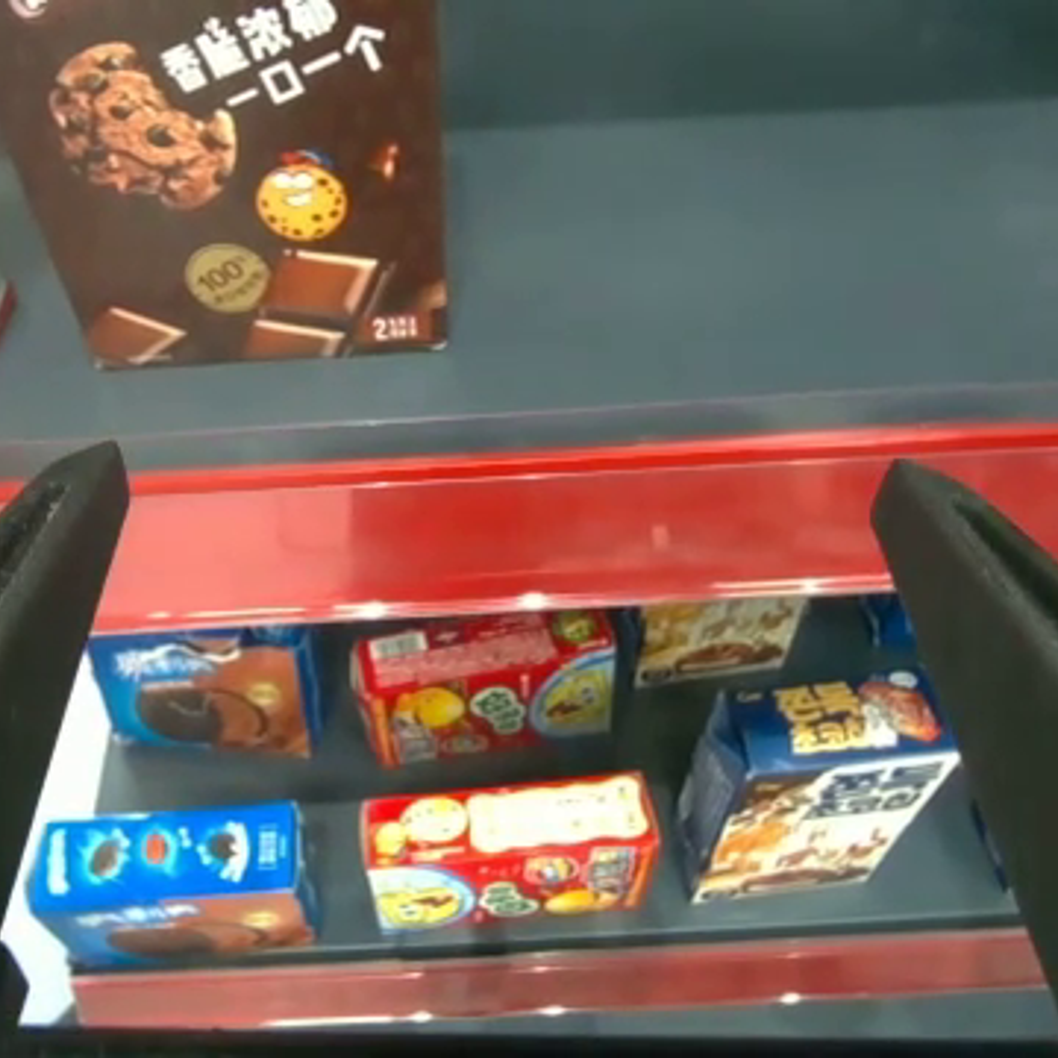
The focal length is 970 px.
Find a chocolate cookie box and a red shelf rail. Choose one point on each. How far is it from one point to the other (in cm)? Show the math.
Chocolate cookie box: at (218, 121), depth ≈ 18.2 cm
Red shelf rail: at (342, 542), depth ≈ 21.6 cm
Difference in the image plane ≈ 8.3 cm
Depth difference = 21.6 − 18.2 = 3.4 cm
Total distance = √(difference in the image plane² + depth difference²) = √(8.3² + 3.4²) = 9.0 cm
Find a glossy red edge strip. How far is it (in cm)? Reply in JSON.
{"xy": [974, 959], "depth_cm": 50.0}
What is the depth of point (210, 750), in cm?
56.5
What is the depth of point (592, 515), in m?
0.216
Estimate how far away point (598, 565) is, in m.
0.221
